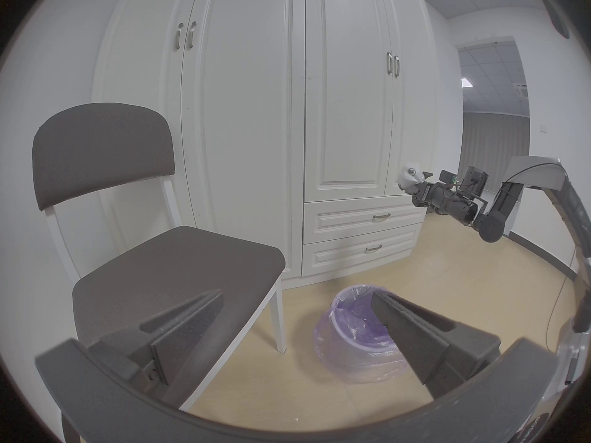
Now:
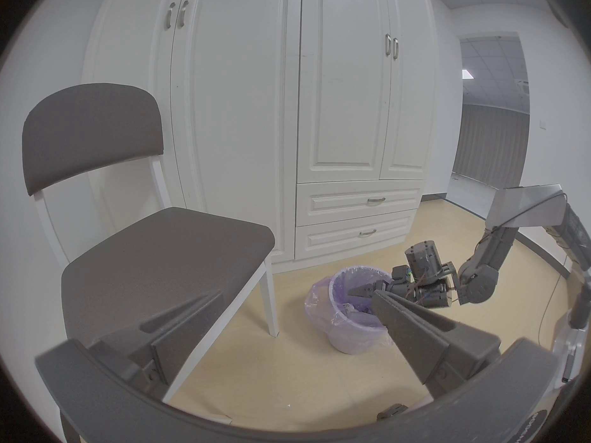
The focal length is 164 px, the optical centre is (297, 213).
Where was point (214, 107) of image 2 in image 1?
[223, 129]
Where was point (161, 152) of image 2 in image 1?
[172, 173]
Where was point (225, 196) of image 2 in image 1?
[234, 215]
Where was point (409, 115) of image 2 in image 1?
[412, 131]
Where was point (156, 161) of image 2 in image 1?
[167, 181]
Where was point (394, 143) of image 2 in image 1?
[397, 160]
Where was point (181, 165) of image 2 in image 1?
[191, 185]
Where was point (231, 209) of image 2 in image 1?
[240, 227]
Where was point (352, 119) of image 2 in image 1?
[356, 139]
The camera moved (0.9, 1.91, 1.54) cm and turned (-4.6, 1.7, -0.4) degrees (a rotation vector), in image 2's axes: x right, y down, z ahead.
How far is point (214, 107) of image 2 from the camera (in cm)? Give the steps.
In image 1: (223, 129)
Lens distortion: too large to triangulate
Depth by eye ~ 40.6 cm
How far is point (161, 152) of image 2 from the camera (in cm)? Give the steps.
In image 1: (172, 173)
Lens distortion: too large to triangulate
Depth by eye ~ 37.1 cm
